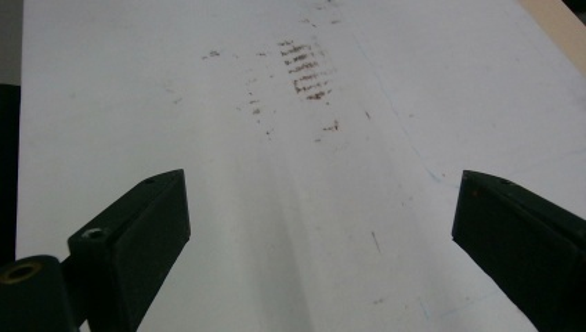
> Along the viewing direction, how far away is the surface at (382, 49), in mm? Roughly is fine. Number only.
292
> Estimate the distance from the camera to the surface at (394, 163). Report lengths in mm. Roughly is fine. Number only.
243
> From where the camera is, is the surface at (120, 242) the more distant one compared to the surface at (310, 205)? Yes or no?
No
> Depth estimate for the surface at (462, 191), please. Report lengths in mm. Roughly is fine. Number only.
92
